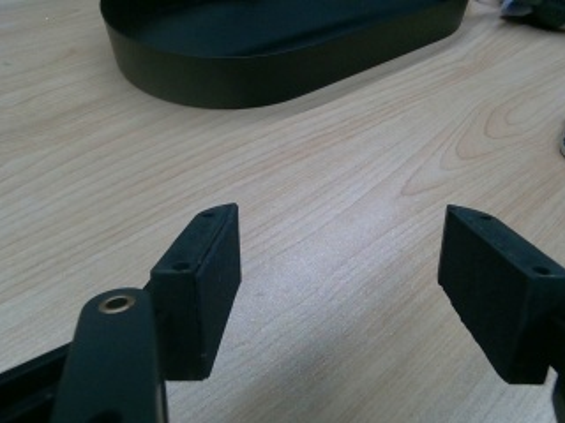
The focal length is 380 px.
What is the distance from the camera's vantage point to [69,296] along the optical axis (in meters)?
0.141

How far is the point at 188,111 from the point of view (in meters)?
0.215

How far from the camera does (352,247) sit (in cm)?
15.8

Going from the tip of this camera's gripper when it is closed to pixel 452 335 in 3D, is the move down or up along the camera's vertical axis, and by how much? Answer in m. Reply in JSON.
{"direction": "down", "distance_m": 0.037}

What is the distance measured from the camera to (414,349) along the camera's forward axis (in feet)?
0.425

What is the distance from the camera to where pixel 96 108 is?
0.215 m

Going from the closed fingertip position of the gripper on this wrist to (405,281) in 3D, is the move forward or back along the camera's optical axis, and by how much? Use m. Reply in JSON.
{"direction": "forward", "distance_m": 0.035}

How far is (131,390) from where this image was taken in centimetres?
5.0

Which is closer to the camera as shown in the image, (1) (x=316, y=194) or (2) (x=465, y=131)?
(1) (x=316, y=194)

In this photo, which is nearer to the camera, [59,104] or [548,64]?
[59,104]

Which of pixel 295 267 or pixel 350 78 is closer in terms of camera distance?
pixel 295 267

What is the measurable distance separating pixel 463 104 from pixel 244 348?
19.5 centimetres

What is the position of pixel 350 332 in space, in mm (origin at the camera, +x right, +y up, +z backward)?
(24, -43, -134)

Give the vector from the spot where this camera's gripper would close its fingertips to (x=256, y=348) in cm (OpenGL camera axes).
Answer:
(-2.5, -3.9, -1.7)

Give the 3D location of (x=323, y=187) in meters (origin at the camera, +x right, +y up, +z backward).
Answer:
(0.020, 0.011, -0.180)

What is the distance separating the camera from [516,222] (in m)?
0.168

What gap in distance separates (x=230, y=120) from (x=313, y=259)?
99mm

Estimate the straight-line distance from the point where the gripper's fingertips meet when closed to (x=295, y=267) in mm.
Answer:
42

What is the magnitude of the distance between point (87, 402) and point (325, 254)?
0.377 feet

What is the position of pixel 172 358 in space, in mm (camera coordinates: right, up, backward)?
(-21, -28, -74)

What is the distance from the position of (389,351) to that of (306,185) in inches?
3.27

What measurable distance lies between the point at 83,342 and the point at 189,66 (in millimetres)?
173

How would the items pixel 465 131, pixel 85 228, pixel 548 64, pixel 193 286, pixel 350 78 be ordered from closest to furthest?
1. pixel 193 286
2. pixel 85 228
3. pixel 465 131
4. pixel 350 78
5. pixel 548 64

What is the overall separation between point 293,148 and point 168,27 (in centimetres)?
15.5

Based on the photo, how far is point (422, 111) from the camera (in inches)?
8.76

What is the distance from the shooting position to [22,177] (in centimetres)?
17.9

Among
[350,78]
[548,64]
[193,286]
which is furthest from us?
[548,64]
